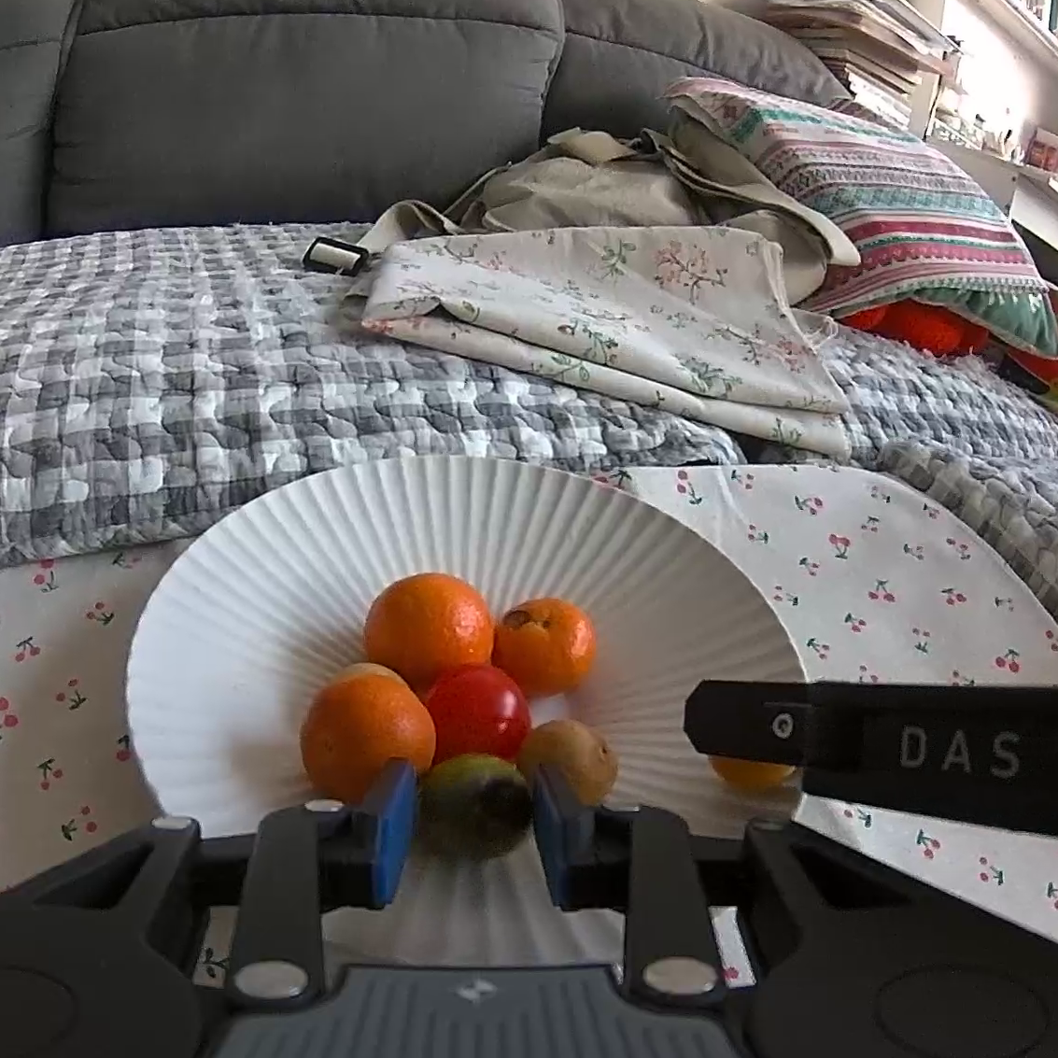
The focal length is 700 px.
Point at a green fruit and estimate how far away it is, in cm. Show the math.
Position in the image: (569, 744)
Edges: (526, 739), (616, 777)
Size in the image = sqrt((616 - 526)^2 + (777 - 739)^2) = 98 px
Actual size: about 2.8 cm
Depth = focal length * actual size / size in the image = 700 * 2.8 / 98 = 20.0 cm
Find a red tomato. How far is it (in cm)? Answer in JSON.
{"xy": [481, 711], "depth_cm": 19.8}
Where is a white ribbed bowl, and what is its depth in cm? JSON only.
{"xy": [252, 618], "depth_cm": 22.9}
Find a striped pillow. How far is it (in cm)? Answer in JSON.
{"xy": [927, 231], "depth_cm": 45.3}
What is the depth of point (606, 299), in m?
0.456
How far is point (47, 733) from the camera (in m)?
0.206
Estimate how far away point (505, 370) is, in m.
0.354
